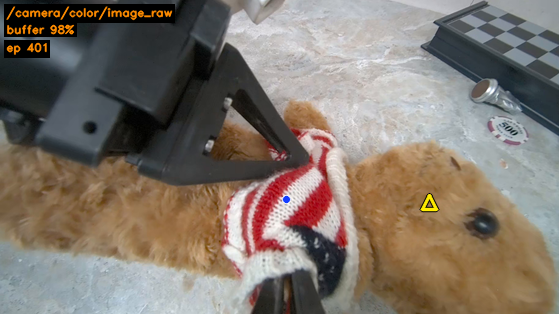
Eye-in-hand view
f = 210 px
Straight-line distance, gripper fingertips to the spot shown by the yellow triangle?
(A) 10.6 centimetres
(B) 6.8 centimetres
A

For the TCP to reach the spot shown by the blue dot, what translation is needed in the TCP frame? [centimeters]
right 0.3 centimetres, up 1.9 centimetres, forward 1.9 centimetres

